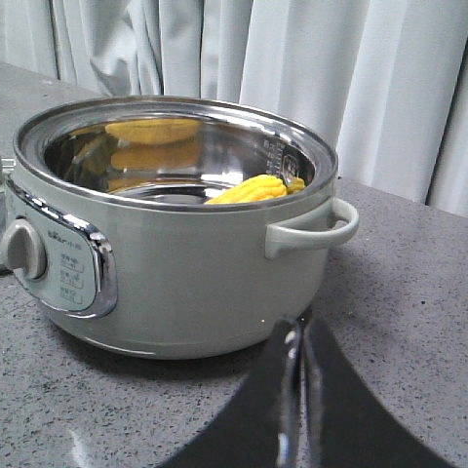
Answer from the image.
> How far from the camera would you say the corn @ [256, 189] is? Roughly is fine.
Approximately 41 centimetres.
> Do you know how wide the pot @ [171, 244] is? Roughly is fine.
Approximately 22 centimetres.
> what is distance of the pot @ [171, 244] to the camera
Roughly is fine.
Approximately 28 centimetres.
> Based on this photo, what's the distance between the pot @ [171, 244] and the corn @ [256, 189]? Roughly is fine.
Approximately 14 centimetres.
